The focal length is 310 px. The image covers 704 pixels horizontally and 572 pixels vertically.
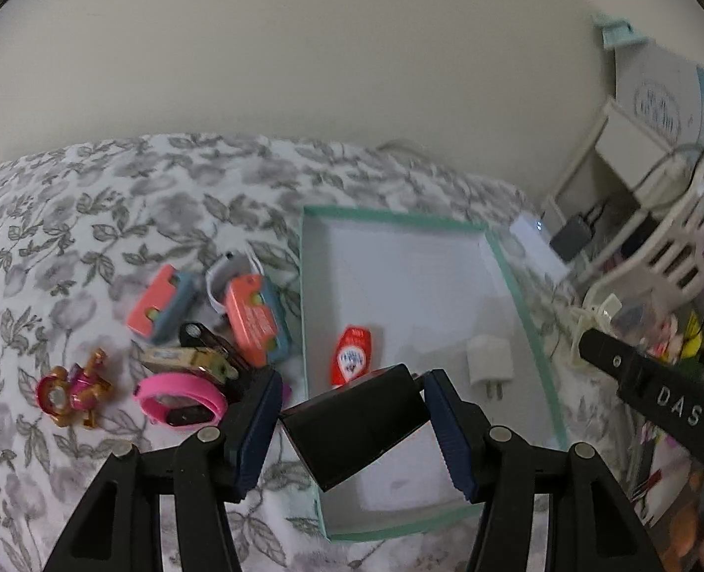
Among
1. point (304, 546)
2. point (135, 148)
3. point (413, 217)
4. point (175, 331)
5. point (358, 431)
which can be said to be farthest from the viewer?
point (135, 148)

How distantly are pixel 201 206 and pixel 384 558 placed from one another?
38.5 cm

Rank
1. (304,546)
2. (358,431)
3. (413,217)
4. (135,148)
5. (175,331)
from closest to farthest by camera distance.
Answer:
(358,431) < (304,546) < (175,331) < (413,217) < (135,148)

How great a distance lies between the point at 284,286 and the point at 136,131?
448 millimetres

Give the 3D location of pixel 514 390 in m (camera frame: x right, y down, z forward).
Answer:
(0.162, 0.102, 0.259)

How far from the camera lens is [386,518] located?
0.581 feet

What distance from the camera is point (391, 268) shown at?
0.315m

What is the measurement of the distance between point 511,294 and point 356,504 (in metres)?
0.267

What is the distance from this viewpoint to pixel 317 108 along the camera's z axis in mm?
428

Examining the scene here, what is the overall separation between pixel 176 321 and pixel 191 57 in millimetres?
410

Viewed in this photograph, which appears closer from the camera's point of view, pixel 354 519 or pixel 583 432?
pixel 354 519

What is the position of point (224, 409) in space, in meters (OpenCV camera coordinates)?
(-0.089, 0.085, 0.187)

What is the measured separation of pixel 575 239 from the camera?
33.8cm

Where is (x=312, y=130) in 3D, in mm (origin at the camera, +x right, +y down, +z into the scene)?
(-64, -259, 456)

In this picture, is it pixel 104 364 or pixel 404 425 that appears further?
pixel 104 364

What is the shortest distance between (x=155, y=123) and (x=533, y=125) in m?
0.678

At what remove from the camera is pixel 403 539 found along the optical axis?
0.553 ft

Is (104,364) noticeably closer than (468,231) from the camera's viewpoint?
Yes

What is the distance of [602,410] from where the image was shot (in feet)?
0.885

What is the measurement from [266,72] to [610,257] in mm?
639

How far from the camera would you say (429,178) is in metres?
0.448

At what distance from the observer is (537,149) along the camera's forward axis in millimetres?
474

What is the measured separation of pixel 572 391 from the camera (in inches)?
10.91
